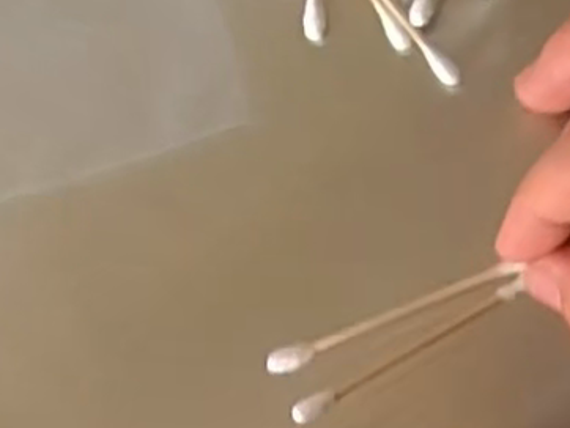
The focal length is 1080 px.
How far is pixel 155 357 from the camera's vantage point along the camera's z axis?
279 mm

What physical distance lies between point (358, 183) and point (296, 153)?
17 millimetres

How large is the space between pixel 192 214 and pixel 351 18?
63 millimetres

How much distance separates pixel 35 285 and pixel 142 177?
0.128 feet

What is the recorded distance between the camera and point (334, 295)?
277mm

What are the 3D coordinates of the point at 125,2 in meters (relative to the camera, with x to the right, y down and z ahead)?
(-0.039, -0.053, 0.283)

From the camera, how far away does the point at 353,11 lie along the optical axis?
0.897 ft

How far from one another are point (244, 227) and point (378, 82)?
0.050 metres

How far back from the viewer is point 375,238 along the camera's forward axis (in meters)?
0.277

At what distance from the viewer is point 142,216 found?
275mm

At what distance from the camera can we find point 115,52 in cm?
28.1

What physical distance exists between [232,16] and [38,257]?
77 mm

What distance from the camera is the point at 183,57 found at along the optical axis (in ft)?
0.900

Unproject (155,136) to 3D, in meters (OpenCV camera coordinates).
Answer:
(-0.032, -0.019, 0.275)

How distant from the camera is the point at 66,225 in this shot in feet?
0.911

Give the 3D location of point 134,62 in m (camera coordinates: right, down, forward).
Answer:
(-0.037, -0.037, 0.279)

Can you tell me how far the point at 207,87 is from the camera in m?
0.272

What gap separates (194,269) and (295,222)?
0.028m
